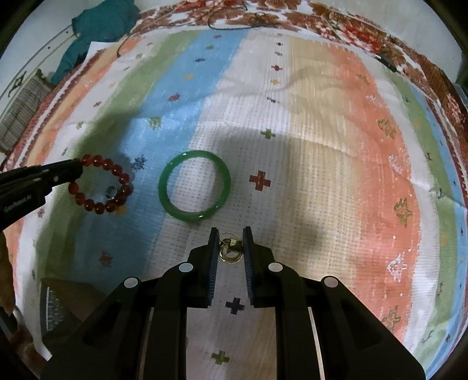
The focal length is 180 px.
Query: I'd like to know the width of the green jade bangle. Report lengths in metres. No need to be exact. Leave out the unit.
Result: 0.08
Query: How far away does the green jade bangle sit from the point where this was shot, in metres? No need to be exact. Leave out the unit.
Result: 0.17
